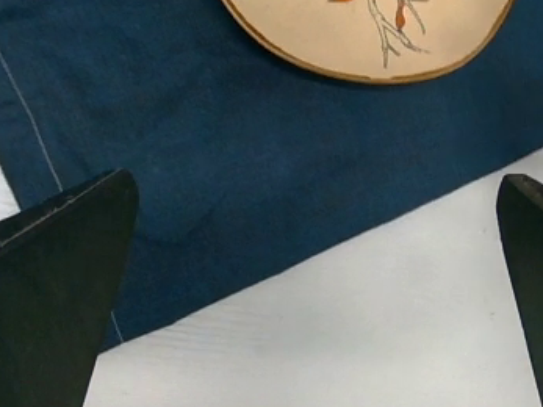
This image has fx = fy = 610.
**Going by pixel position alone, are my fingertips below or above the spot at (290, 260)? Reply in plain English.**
The fingertips appear above the spot at (290, 260) in the photo.

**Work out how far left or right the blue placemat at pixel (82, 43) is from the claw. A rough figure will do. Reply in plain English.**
About 0.12 m left, I think.

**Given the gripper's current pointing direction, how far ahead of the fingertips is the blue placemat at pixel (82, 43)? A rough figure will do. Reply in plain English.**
Approx. 0.14 m.

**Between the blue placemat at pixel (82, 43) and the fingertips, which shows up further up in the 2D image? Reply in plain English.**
In the 2D image, the blue placemat at pixel (82, 43) appears further up.

